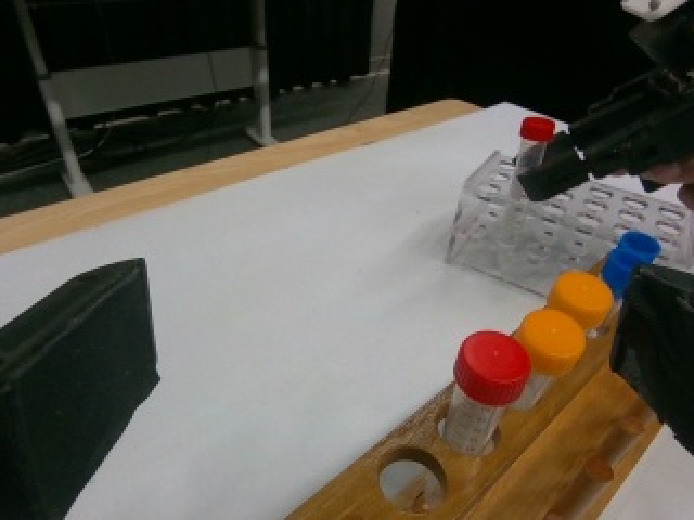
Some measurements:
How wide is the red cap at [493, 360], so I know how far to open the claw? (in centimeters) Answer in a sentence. Edge to edge, the red cap at [493, 360] spans 2.0 cm.
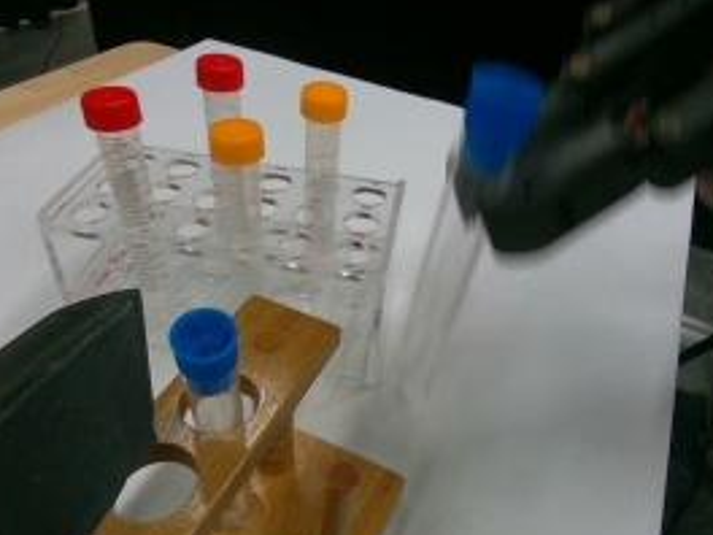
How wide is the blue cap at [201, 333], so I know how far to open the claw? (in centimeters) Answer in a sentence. Edge to edge, the blue cap at [201, 333] spans 1.4 cm.
